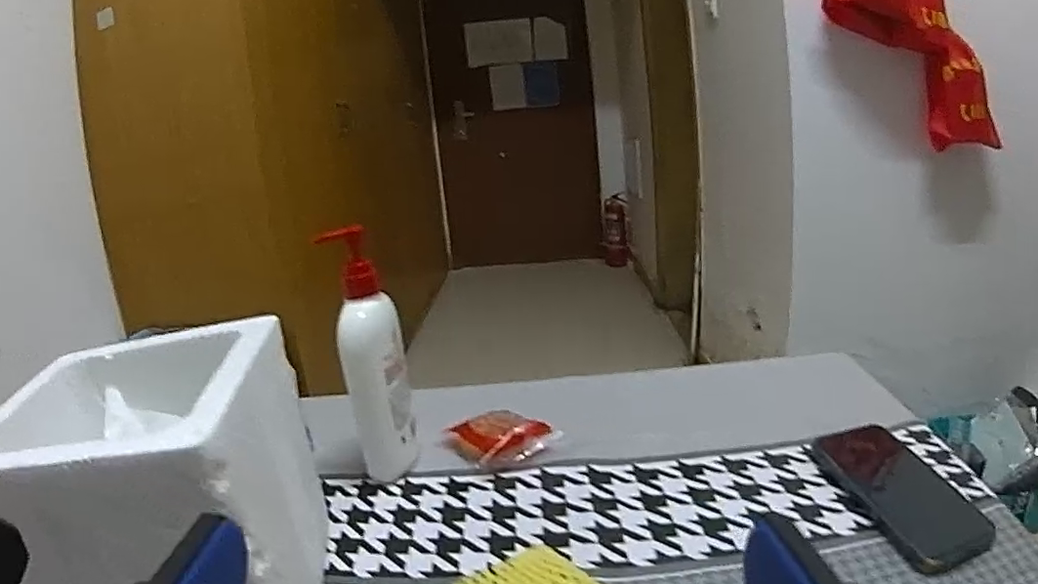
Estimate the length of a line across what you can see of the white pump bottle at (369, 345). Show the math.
Actual size ≈ 20.1 cm
Endpoints: (349, 226), (393, 481)
Apparent size = √((393 − 349)² + (481 − 226)²) = 259 px
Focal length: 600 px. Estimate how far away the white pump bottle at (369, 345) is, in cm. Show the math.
Distance = focal length × actual size ÷ apparent size = 600 × 20.1 ÷ 259 = 46.6 cm
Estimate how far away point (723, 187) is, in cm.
174.2
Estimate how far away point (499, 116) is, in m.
3.691
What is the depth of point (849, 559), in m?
0.317
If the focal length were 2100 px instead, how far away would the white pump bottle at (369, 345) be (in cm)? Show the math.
Distance = focal length × actual size ÷ apparent size = 2100 × 20.1 ÷ 259 = 163.0 cm
